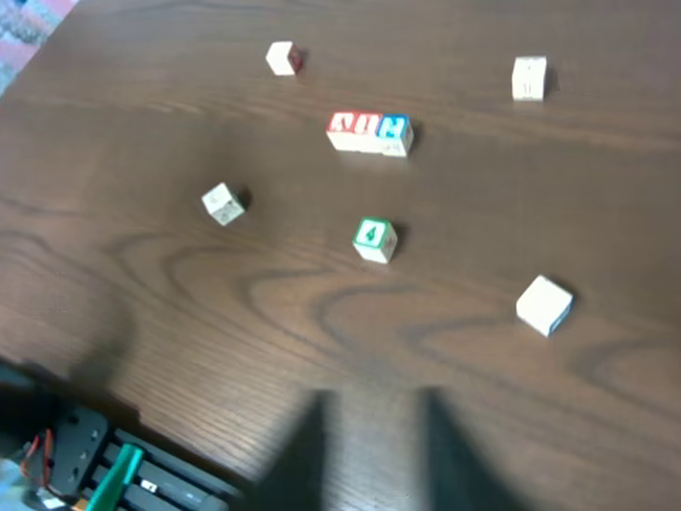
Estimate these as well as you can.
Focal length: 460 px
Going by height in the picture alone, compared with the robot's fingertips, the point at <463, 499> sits lower.
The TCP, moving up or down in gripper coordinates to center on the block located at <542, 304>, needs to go 0.11 m down.
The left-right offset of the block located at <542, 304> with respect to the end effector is 0.13 m right.
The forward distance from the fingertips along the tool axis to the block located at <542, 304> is 0.24 m.
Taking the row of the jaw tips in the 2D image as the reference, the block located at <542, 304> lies above it.
